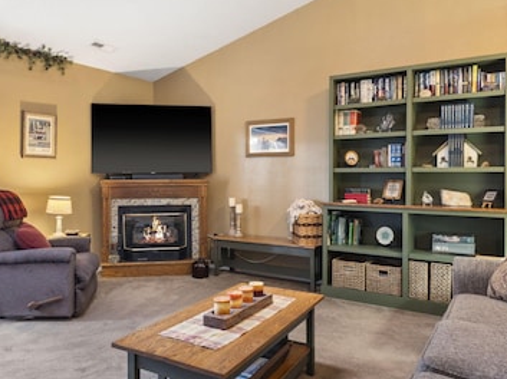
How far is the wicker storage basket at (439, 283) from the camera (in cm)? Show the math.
Opposite edges: (441, 262), (440, 303)
True span: about 34.5 cm
Span in pixels = sqrt((441 - 440)^2 + (303 - 262)^2) = 41 px
Focal length: about 430 px
Depth = focal length * true span / span in pixels = 430 * 34.5 / 41 = 361.8 cm
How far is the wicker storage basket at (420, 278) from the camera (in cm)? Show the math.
Opposite edges: (419, 260), (418, 300)
True span: about 34.3 cm
Span in pixels = sqrt((419 - 418)^2 + (300 - 260)^2) = 40 px
Depth = focal length * true span / span in pixels = 430 * 34.3 / 40 = 368.7 cm
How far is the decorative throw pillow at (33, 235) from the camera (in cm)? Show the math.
Opposite edges: (15, 240), (48, 240)
True span: about 29.4 cm
Span in pixels = 48 - 15 = 33 px
Depth = focal length * true span / span in pixels = 430 * 29.4 / 33 = 383.1 cm
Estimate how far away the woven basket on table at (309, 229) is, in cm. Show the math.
Opposite edges: (307, 213), (307, 245)
True span: about 32.8 cm
Span in pixels = 245 - 213 = 32 px
Depth = focal length * true span / span in pixels = 430 * 32.8 / 32 = 440.7 cm
